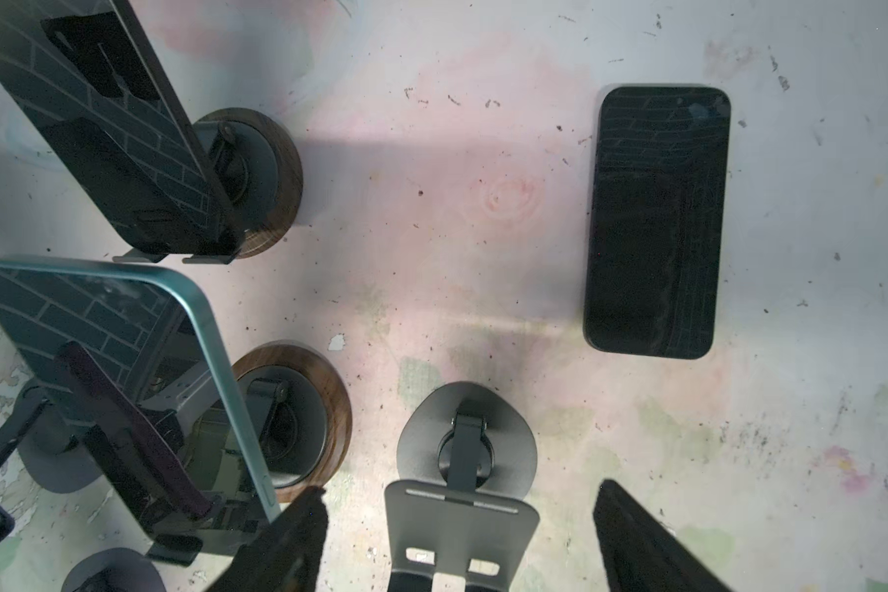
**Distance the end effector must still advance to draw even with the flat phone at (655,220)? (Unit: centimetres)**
13.6 centimetres.

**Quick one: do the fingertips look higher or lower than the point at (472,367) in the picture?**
Lower.

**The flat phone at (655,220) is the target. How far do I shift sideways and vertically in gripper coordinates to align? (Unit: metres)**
Right 0.121 metres, up 0.042 metres.

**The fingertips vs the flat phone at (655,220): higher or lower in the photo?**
Lower.

